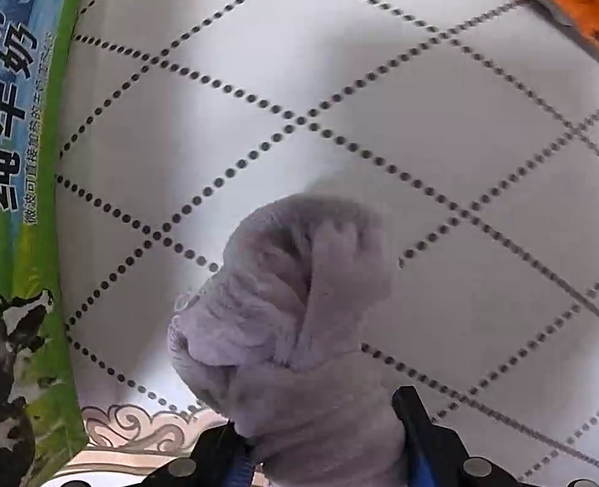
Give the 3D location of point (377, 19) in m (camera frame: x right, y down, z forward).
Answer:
(0.023, -0.072, 0.103)

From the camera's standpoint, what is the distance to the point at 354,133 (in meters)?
0.104

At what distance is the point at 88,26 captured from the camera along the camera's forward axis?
0.358ft

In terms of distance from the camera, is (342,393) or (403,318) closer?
(342,393)

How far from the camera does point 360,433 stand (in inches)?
2.83

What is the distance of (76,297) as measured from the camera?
0.112 m

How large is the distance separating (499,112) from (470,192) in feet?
0.095

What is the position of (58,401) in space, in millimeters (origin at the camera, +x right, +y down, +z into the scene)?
(-84, 50, 101)

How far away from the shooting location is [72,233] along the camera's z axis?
11.1cm

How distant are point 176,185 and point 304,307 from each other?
0.058 metres

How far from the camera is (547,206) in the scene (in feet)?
0.331

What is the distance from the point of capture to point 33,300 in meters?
0.098

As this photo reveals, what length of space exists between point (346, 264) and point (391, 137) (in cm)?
4.7

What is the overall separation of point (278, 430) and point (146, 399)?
6.3 cm

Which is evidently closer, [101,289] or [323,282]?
[323,282]

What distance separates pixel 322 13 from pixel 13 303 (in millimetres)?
128

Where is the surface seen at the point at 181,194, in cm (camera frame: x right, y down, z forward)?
(-3.5, -1.5, 10.8)

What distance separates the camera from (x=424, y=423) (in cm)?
8.0

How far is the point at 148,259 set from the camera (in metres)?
0.109

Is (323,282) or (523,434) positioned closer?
(323,282)

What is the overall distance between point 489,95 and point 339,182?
56 millimetres
